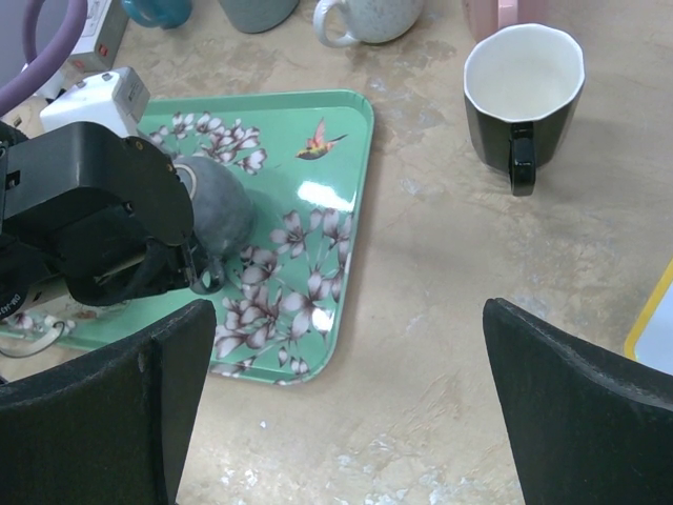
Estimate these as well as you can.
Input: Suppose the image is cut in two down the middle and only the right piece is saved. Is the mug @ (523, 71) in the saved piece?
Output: yes
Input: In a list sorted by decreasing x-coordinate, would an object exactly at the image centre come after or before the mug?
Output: after
